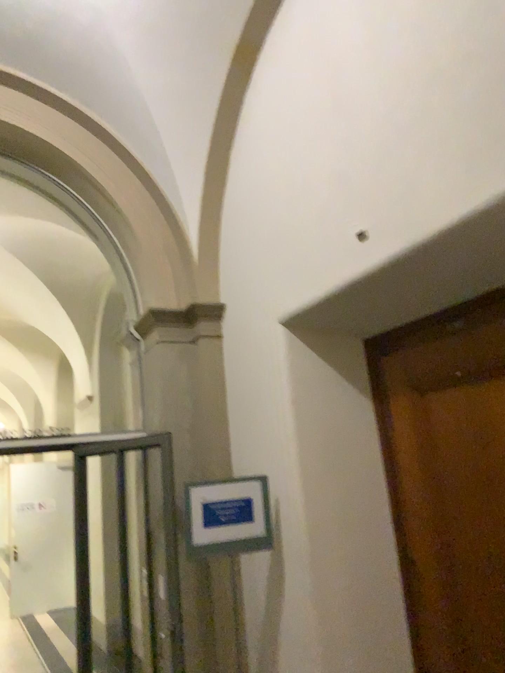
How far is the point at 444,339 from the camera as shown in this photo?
9.47 ft

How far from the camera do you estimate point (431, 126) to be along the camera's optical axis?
2297 millimetres

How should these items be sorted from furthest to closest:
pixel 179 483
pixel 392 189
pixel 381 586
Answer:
pixel 179 483
pixel 381 586
pixel 392 189

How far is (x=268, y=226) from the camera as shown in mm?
3559

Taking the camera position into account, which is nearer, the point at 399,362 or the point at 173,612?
the point at 399,362

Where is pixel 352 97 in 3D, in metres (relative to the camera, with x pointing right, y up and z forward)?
(0.50, 1.16, 2.79)

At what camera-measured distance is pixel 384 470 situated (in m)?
3.20

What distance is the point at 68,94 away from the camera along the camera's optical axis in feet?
12.8

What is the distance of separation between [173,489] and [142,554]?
0.57m

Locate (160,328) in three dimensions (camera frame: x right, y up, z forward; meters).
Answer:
(-0.66, 0.00, 4.08)

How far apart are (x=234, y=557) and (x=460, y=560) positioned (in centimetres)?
136

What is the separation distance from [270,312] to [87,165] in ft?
6.01

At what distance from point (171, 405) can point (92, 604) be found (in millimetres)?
1383

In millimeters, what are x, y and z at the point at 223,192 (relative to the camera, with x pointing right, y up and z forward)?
(-202, 1000, 4074)

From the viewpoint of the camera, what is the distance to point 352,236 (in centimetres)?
276

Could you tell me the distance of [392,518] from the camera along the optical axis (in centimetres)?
313

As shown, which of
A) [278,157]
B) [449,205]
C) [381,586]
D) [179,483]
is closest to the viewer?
[449,205]

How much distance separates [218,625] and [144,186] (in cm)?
307

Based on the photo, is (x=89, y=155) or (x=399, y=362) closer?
(x=399, y=362)

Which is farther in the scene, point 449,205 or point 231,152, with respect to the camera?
point 231,152

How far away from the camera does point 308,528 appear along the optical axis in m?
3.02

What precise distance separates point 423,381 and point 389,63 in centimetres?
159

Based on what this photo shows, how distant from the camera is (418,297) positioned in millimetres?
2729
